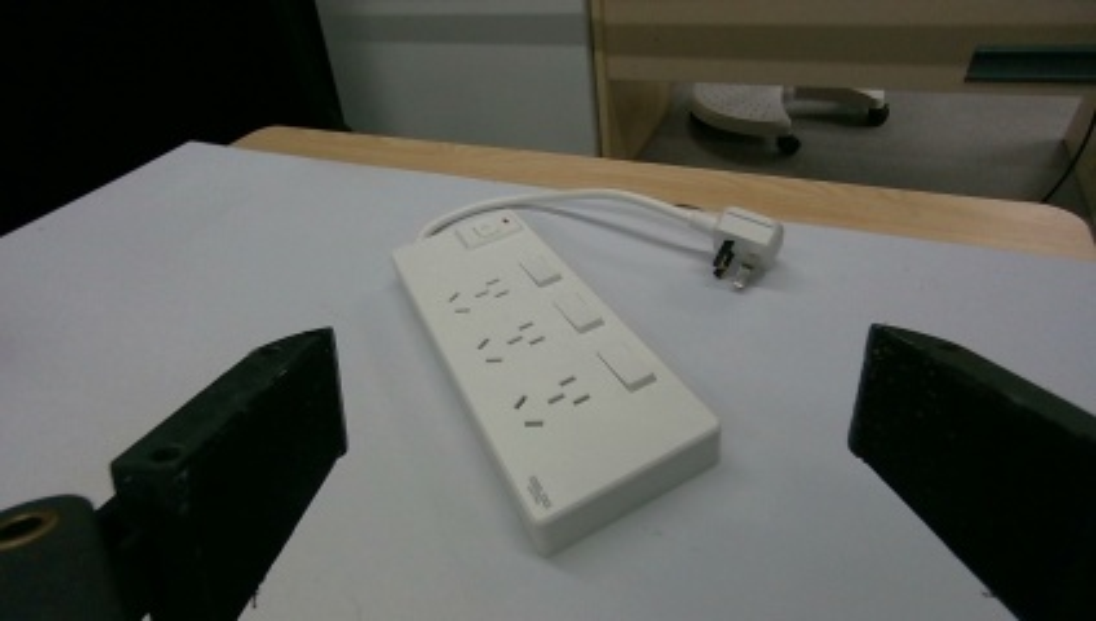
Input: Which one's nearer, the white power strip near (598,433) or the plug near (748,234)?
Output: The white power strip
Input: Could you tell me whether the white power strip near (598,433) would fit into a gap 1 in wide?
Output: Nope
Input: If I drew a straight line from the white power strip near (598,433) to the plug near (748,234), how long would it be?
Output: 152 mm
